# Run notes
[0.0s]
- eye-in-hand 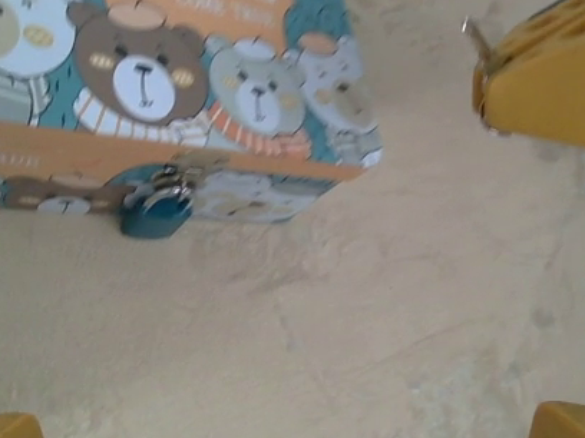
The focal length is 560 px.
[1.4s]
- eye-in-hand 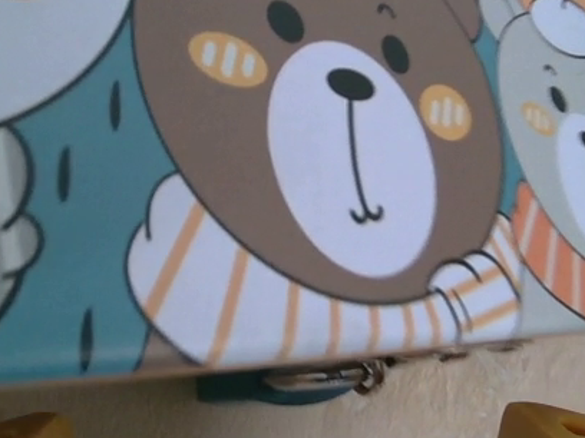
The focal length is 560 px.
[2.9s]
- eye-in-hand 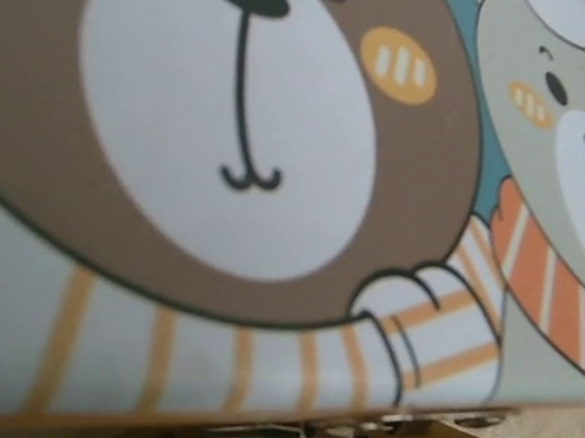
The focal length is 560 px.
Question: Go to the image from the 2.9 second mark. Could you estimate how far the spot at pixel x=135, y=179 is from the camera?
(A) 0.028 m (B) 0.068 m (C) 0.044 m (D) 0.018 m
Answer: (C)

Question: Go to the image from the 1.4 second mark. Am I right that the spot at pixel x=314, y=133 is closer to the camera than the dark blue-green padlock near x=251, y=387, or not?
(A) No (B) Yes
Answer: (B)

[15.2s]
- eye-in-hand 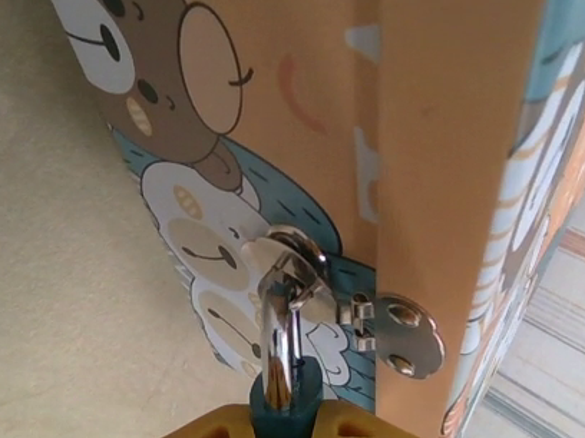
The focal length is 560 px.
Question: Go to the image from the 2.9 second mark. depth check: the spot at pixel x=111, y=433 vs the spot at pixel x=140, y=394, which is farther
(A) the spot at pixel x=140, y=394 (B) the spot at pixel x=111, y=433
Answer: (B)

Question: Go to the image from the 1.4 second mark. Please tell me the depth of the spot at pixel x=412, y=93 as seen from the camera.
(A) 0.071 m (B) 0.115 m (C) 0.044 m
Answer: (A)

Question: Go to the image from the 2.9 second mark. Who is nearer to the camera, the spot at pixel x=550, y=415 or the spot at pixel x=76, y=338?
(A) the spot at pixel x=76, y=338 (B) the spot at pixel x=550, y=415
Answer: (A)

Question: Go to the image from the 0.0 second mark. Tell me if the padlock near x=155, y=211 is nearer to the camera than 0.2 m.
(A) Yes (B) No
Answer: (B)

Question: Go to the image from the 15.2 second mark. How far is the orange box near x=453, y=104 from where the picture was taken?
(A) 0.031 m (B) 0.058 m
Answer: (B)

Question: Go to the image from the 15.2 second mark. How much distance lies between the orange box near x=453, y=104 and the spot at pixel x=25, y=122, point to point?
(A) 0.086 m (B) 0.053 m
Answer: (A)

